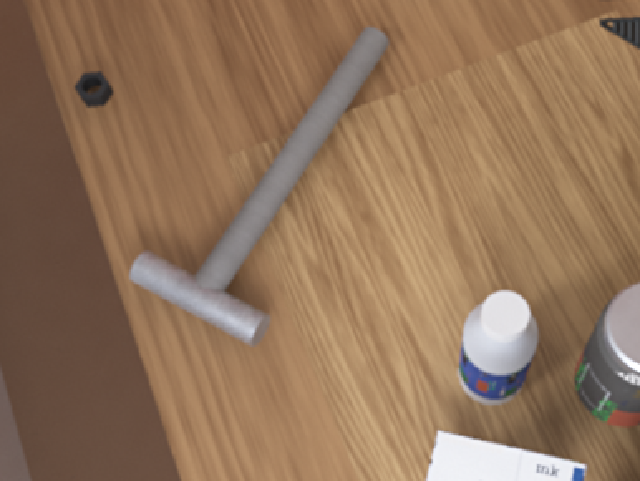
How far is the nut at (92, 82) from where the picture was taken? about 34.5 inches
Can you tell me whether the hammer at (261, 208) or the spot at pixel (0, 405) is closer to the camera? the hammer at (261, 208)
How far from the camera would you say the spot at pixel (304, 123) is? about 32.3 inches
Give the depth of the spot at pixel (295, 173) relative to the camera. about 31.8 inches
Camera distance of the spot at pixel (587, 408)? about 28.2 inches
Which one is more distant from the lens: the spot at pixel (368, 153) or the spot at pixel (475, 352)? the spot at pixel (368, 153)
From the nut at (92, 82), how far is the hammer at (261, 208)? about 7.9 inches
